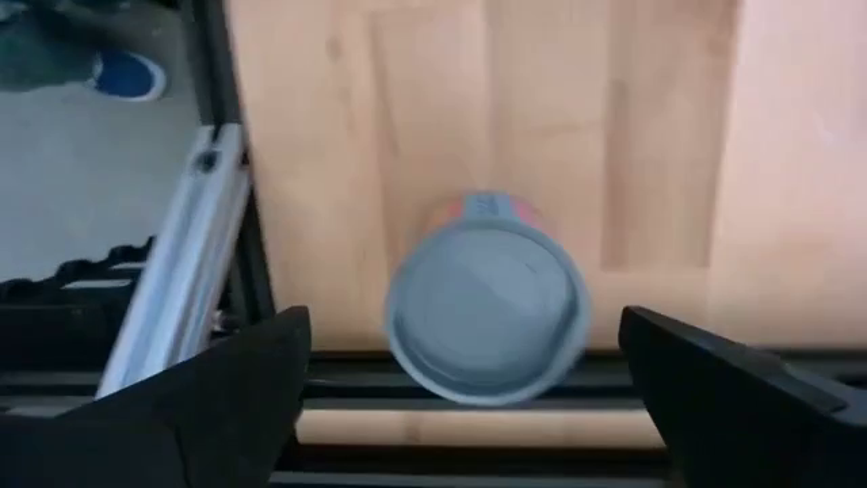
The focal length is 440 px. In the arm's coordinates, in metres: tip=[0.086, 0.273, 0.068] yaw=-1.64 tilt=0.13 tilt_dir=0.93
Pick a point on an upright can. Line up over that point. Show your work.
Upright can: pixel (488, 315)
Going straight down, the gripper lands at: (473, 265)
Offset right in the image ≈ 0.006 m
Offset up in the image ≈ -0.017 m
Image right, in the arm's axes = (cos(yaw), sin(yaw)) = (cos(-1.64), sin(-1.64)) = (-0.069, -0.998)
Image up, in the arm's axes = (-sin(yaw), cos(yaw)) = (0.998, -0.069)
Move = offset right × image right + offset up × image up = 0.006 × (-0.069, -0.998) + (-0.017) × (0.998, -0.069) = (-0.017, -0.005) m
Target = tip + move = (0.086, 0.273) + (-0.017, -0.005) = (0.069, 0.268) m
Length of the move = √((-0.017)² + (-0.005)²) = 0.018 m
Lined up to begin with (within 0.02 m)? 0.018 < 0.02, so yes
